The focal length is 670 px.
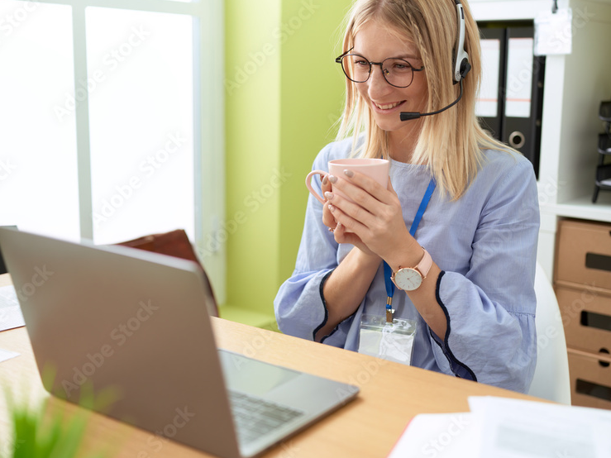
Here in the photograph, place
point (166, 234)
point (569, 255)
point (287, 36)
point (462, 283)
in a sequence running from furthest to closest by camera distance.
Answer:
point (287, 36), point (569, 255), point (166, 234), point (462, 283)

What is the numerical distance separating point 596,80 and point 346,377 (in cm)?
143

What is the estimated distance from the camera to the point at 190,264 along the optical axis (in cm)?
61

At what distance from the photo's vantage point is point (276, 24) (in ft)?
7.34

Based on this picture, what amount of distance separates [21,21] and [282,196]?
3.24 ft

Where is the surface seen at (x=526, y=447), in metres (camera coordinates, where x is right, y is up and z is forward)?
(0.22, -0.22, 0.68)

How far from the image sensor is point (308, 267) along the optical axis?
4.48ft

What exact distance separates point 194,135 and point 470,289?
1502 millimetres

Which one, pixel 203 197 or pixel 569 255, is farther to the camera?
pixel 203 197

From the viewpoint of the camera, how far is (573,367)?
1.92m

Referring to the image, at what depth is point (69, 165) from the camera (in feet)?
6.61

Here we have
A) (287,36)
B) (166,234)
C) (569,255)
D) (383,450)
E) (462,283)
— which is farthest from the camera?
(287,36)

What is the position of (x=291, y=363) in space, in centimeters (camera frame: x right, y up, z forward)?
(-2, -19, 97)

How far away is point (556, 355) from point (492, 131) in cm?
94

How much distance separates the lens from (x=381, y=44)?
1.17 m

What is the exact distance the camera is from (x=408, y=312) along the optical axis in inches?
48.3

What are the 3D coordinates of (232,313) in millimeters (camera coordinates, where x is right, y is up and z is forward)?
(-267, -311, 2481)

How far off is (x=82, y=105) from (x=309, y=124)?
0.80 meters

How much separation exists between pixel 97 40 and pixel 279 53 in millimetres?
584

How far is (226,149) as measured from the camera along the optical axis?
8.11ft

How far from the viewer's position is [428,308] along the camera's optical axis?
1123mm

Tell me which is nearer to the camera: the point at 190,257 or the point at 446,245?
the point at 446,245

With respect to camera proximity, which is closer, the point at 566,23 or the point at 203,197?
the point at 566,23
